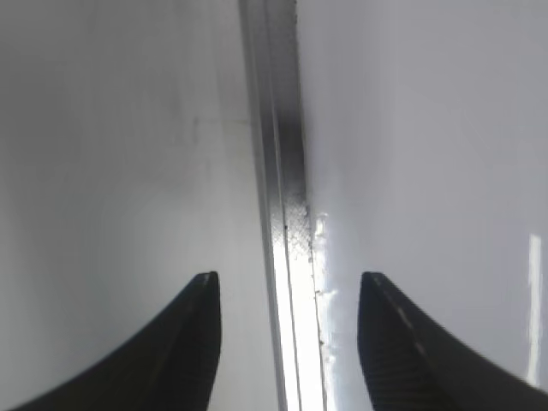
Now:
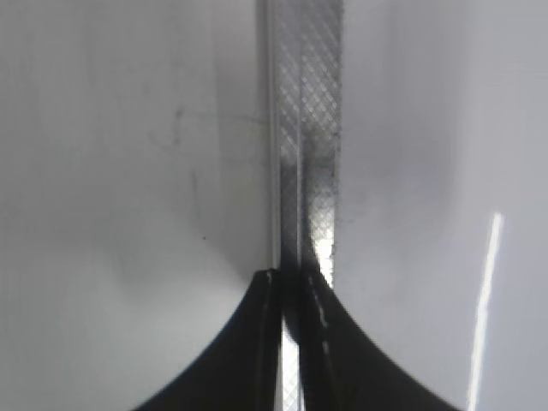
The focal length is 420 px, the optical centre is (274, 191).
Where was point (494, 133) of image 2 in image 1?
[418, 127]
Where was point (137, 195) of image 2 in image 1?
[169, 183]
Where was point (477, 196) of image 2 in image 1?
[412, 174]
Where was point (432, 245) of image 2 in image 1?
[383, 212]
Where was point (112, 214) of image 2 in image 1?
[153, 196]
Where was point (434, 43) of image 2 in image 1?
[365, 68]
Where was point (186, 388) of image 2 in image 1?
on the gripper
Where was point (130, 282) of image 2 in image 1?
[166, 246]
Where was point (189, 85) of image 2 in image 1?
[201, 106]
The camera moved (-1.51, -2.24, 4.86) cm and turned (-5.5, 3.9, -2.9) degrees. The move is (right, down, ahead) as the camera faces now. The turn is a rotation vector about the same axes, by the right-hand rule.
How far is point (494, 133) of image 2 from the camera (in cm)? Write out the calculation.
In image 1: (418, 127)
Lens distortion: small
Corrected for the turn = (418, 127) rotated by (5.5, -3.9, 2.9) degrees = (393, 94)
Disparity in x = 393 − 494 = -101 px
Pixels from centre = 393 − 274 = 119 px
Depth = (focal length × move right − pixels from centre × move ahead) / disparity = (420 × (-1.51) − 119 × 4.86) / (-101) = (-634.2 − 578.34) / (-101) = -1212.54 / (-101) = 12.0 cm
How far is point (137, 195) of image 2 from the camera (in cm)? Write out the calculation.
In image 1: (169, 183)
Lens distortion: small
Corrected for the turn = (169, 183) rotated by (5.5, -3.9, 2.9) degrees = (139, 136)
Disparity in y = 136 − 195 = -59 px
Pixels from centre = 136 − 191 = -55 px
Depth = (focal length × move down − pixels from centre × move ahead) / disparity = (420 × (-2.24) − (-55) × 4.86) / (-59) = (-940.8 − (-267.3)) / (-59) = -673.5 / (-59) = 11.4 cm
